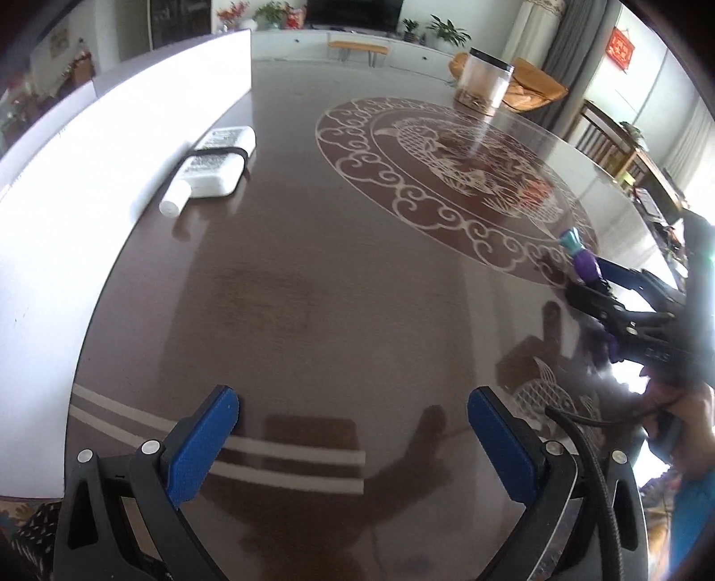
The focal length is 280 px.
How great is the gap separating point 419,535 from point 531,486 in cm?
7.4

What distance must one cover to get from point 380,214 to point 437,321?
0.083 meters

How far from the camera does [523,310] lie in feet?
0.534

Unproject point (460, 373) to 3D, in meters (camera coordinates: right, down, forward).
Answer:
(0.059, 0.034, 0.136)

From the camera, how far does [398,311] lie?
14.8 centimetres

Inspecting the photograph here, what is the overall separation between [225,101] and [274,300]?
281 millimetres

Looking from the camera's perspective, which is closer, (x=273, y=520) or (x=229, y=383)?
(x=273, y=520)

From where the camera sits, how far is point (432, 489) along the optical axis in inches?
4.22

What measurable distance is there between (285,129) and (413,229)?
0.171 meters

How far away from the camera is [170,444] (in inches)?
2.55

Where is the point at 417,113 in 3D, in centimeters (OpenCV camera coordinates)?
(8.8, -26.2, 29.0)

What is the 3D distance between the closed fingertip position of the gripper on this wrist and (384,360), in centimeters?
2.0

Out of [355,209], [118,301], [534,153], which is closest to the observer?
[118,301]

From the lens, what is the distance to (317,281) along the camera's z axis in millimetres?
150

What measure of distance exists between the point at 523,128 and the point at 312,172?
0.503 m

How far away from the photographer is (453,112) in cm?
32.5

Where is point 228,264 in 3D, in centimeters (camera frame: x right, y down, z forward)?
(-7.1, -2.7, 14.7)

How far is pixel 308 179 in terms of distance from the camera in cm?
19.0

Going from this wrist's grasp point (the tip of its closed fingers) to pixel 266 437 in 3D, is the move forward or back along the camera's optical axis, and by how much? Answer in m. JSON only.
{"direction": "back", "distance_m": 0.021}

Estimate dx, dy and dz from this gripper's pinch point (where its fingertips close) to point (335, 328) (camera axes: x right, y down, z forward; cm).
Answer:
(-0.7, -2.6, 0.8)

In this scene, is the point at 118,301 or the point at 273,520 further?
the point at 118,301

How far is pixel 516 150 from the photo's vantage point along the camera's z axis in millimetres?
300

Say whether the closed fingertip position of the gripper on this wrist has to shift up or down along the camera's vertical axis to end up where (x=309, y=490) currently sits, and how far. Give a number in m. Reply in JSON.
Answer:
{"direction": "down", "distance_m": 0.044}

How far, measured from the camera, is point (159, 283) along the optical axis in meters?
0.135

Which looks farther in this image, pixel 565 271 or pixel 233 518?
pixel 565 271

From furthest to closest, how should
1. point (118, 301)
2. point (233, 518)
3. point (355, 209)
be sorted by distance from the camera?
point (355, 209), point (118, 301), point (233, 518)

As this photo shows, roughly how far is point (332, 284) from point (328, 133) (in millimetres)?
178
